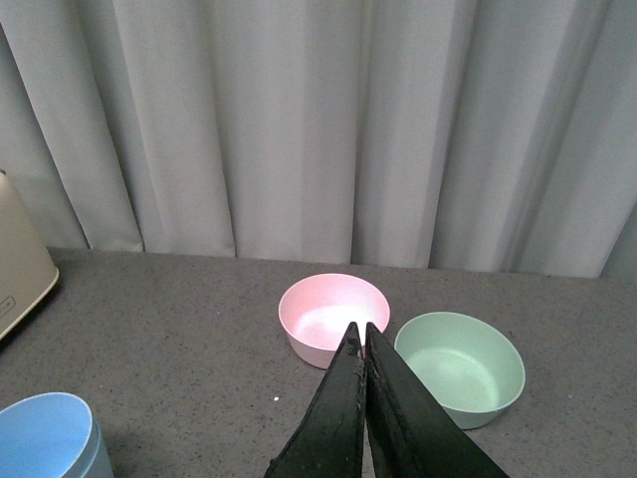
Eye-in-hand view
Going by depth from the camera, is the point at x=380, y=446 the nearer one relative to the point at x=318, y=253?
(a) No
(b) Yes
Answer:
(b)
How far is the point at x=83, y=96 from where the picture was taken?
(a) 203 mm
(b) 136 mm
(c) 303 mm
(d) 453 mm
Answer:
(d)
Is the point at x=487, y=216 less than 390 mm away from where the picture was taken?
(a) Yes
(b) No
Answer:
(b)
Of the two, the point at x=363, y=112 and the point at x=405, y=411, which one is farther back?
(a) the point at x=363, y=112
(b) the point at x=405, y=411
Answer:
(a)
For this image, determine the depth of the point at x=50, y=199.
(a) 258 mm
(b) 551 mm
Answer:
(b)
